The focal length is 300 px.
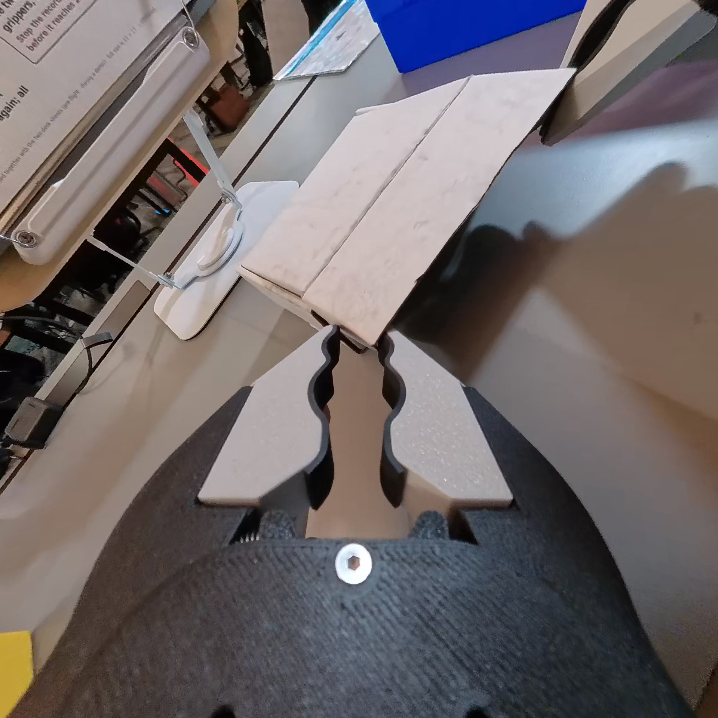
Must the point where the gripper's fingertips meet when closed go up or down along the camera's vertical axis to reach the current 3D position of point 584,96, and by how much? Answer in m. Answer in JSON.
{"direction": "up", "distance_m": 0.103}

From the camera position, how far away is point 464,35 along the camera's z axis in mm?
280

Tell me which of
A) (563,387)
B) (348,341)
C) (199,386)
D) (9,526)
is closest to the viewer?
(563,387)

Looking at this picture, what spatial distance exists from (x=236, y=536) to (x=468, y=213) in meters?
0.137

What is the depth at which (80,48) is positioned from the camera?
0.683 feet

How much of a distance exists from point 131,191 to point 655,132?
6.122 ft

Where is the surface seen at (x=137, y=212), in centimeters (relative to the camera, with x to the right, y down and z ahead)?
(-288.9, -190.8, 393.5)

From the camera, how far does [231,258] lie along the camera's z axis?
356mm

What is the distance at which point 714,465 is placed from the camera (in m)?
0.101

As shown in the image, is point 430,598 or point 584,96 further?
point 584,96

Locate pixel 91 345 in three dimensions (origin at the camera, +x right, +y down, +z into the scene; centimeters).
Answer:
(-37.0, -1.8, 41.5)

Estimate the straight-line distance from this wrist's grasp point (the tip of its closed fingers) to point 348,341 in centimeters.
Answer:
2.9

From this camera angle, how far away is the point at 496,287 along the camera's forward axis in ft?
0.555

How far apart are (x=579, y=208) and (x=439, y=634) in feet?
0.666

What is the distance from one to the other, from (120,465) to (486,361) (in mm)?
344

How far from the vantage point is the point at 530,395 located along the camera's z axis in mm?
138

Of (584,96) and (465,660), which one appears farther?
(584,96)

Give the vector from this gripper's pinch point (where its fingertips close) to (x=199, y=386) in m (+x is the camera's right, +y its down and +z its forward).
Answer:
(-0.149, 0.040, 0.129)

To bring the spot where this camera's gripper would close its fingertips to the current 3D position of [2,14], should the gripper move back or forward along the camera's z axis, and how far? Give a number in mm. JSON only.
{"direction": "forward", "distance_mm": 39}

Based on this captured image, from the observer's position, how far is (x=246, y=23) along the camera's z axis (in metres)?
3.285

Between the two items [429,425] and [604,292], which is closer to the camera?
[429,425]

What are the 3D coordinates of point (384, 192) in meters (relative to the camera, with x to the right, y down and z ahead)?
(0.013, -0.086, 0.156)

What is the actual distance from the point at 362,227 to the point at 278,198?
26.3 cm

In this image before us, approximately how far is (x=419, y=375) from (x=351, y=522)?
9.8 centimetres

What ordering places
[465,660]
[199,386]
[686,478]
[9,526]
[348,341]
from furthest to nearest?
[9,526]
[199,386]
[348,341]
[686,478]
[465,660]

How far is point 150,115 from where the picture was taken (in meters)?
0.226

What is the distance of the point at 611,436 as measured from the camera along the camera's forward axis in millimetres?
117
